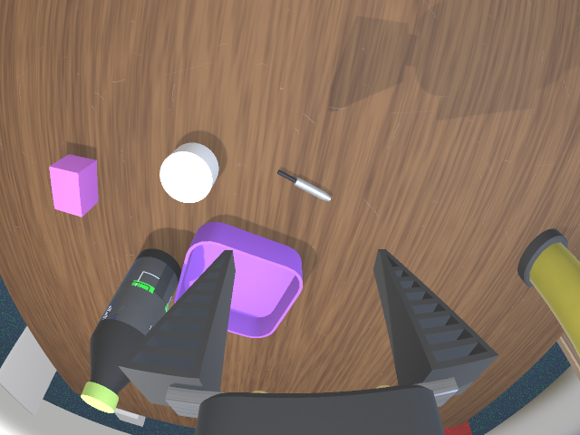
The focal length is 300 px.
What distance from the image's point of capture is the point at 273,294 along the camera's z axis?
0.330m

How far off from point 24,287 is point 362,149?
557 millimetres

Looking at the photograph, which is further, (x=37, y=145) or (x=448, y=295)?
(x=448, y=295)

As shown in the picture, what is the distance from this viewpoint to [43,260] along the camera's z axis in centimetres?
31.6

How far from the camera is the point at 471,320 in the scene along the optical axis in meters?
0.377

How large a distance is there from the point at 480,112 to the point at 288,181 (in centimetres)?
19.6

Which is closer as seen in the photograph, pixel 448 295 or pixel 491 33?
pixel 491 33

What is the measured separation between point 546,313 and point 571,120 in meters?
0.378

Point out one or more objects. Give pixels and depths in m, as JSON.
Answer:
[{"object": "bottle", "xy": [129, 323], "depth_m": 0.214}, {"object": "tray", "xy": [253, 277], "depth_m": 0.317}, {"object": "plug", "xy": [306, 187], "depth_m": 0.258}, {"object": "cylinder", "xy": [189, 172], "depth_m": 0.230}, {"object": "block", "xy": [74, 184], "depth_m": 0.223}]

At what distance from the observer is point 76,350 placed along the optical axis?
43.3 centimetres

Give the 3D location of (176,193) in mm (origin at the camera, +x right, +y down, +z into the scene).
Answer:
(-97, -21, 239)

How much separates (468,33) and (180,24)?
0.800 ft

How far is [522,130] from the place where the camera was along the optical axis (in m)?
0.231

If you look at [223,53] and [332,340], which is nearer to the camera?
[223,53]

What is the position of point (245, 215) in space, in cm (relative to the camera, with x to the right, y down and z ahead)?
(-4.3, -0.2, 28.1)

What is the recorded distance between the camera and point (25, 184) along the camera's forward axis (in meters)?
0.256

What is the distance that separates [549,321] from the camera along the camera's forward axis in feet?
1.343

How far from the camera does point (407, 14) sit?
0.613 ft
